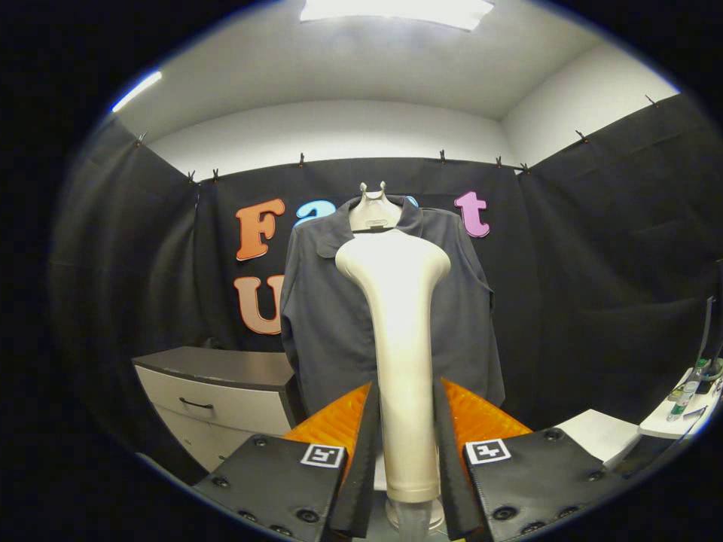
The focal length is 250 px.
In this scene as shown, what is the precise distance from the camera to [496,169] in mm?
1183

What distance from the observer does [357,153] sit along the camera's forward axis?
1.380 meters

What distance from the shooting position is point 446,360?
42.5 centimetres

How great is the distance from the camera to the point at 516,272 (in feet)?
3.490

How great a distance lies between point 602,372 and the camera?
1.952ft

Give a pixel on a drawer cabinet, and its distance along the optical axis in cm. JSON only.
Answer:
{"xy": [218, 399], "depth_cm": 41.7}

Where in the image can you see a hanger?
(373,211)

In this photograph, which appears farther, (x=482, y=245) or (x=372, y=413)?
(x=482, y=245)

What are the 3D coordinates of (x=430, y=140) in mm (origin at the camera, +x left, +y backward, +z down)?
(-432, -1447, -1054)

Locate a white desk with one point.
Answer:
(670, 425)

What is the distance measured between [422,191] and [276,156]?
95.3 cm

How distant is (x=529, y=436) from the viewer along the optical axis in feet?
0.172

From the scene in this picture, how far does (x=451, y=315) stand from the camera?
446mm

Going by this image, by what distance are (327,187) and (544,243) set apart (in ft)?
3.884

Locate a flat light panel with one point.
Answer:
(399, 11)

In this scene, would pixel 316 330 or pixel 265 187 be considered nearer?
pixel 316 330

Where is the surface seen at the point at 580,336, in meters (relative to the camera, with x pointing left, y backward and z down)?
(-0.991, -0.765, 0.343)

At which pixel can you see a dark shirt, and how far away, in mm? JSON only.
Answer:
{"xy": [327, 315], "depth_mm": 463}

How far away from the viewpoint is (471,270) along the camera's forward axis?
45.0 centimetres

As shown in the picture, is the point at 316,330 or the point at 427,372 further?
the point at 316,330

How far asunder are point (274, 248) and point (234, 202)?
0.428 metres

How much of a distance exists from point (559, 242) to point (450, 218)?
0.896 metres
